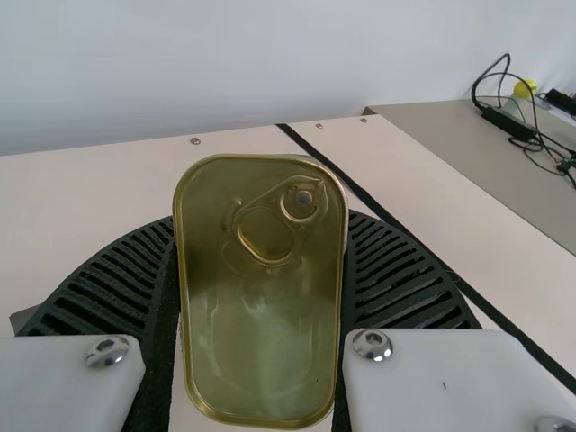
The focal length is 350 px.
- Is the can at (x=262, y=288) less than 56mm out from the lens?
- No
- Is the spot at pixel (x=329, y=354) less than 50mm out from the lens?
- No
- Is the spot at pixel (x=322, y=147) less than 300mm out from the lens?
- No
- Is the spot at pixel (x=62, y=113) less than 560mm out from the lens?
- Yes
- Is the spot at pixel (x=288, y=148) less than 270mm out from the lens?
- No
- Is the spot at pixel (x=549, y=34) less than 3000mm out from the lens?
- Yes
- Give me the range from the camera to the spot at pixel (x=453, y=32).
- 857mm
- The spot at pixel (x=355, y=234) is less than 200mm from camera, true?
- Yes
